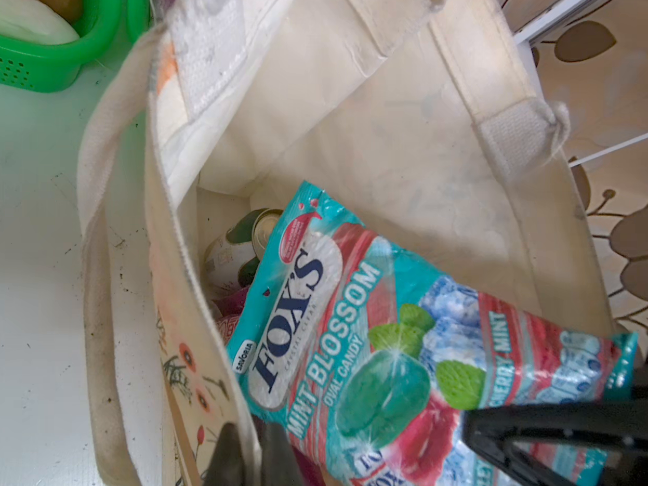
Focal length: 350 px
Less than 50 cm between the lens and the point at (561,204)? yes
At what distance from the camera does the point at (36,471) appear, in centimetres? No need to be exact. roughly 23 cm
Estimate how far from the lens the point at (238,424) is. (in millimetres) roughly 83 mm
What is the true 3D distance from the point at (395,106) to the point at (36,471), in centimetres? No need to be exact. roughly 37 cm
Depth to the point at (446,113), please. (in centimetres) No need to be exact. roughly 23 cm
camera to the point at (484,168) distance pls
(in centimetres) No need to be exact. roughly 24 cm
